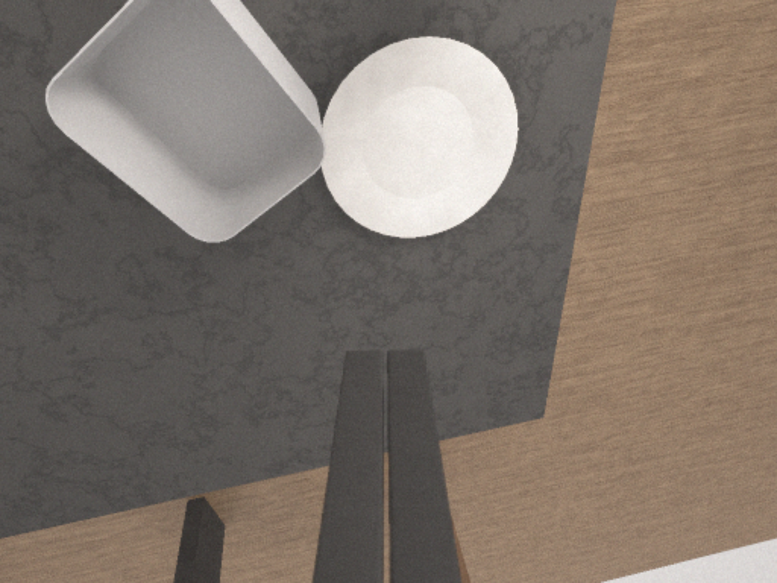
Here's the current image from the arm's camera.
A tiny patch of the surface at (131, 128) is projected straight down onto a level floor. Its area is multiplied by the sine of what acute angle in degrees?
0 degrees

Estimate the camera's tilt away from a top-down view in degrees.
39 degrees

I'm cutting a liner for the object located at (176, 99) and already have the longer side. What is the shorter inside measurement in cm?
15.8 centimeters

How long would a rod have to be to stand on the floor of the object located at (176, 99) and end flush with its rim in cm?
11.7 centimeters

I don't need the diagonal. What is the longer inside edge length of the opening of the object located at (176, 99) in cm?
17.7 centimeters

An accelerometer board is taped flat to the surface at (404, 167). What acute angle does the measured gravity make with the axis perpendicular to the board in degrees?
0 degrees

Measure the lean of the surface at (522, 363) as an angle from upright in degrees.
90 degrees

